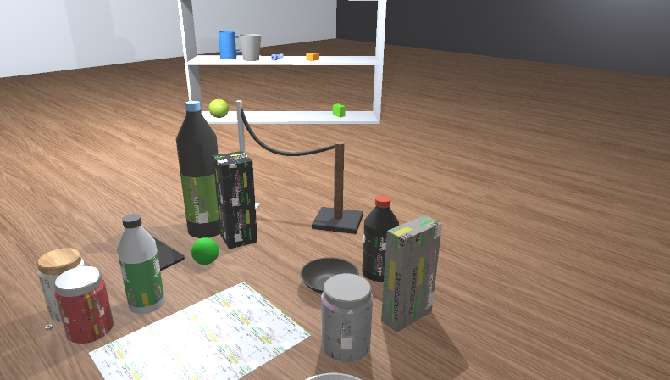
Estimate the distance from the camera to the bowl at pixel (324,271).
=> 38.2 inches
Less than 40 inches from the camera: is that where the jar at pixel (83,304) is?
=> yes
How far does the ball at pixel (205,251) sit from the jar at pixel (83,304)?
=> 10.4 inches
